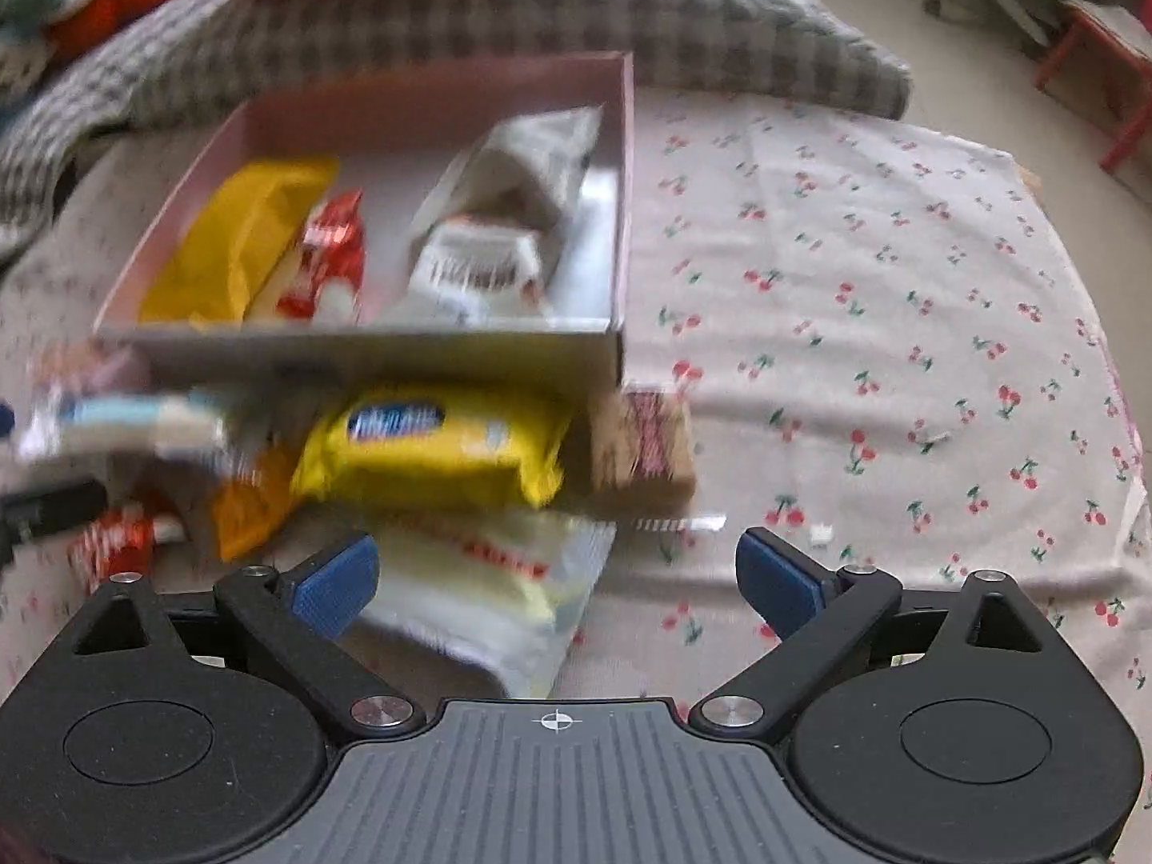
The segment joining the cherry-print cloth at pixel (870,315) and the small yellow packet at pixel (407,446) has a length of 20.3 cm.
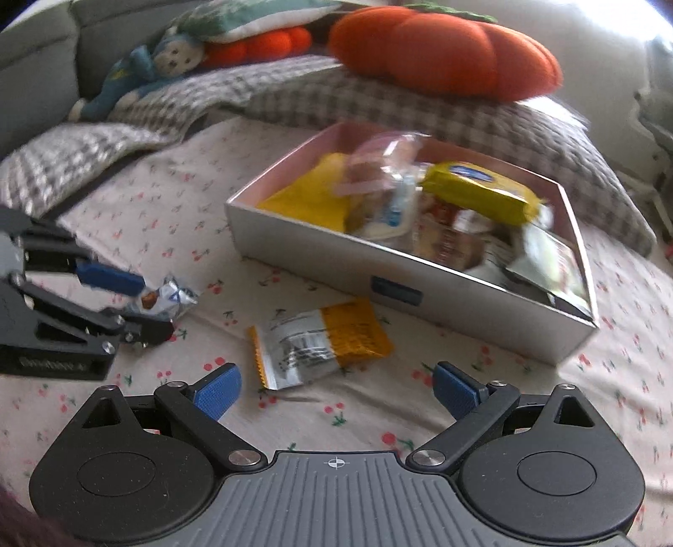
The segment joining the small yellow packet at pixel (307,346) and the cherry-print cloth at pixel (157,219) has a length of 21.8 cm.
